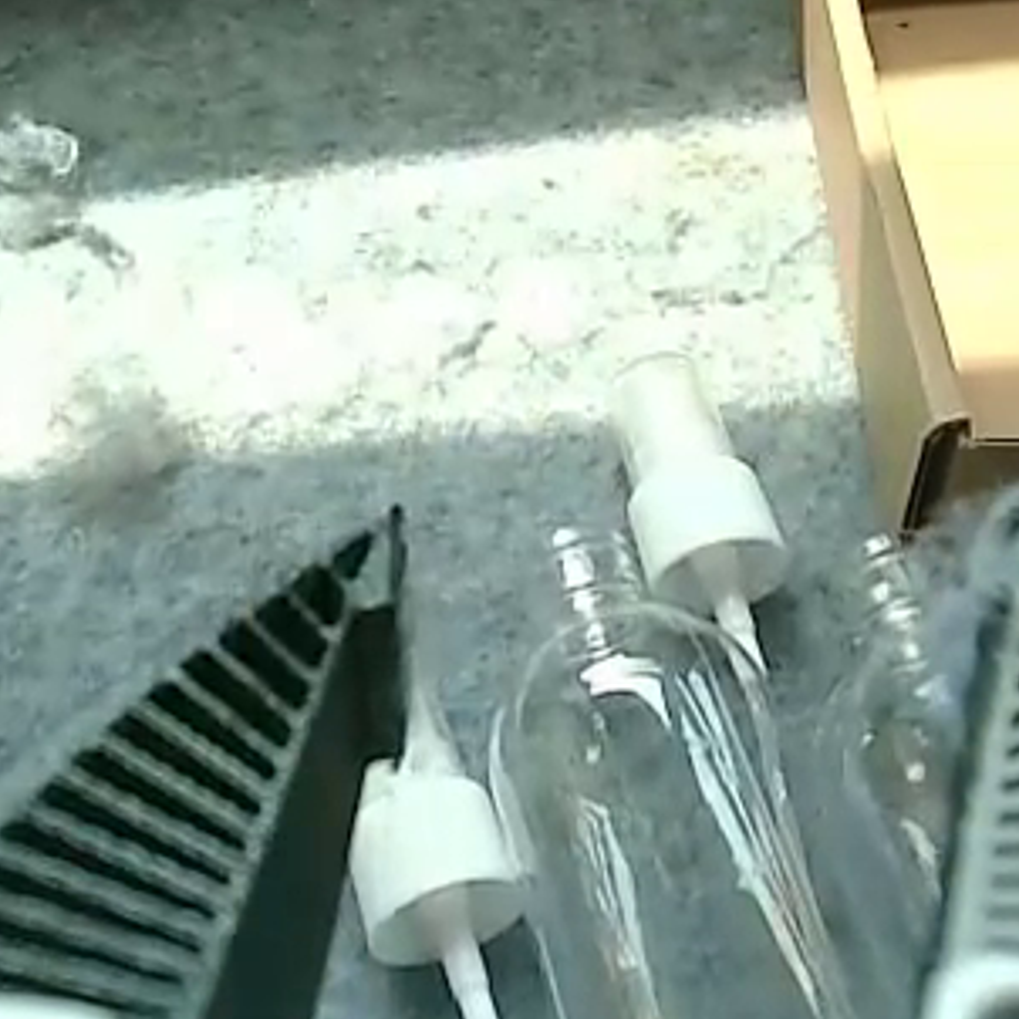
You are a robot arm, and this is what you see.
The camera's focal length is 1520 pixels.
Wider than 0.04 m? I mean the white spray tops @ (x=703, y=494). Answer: no
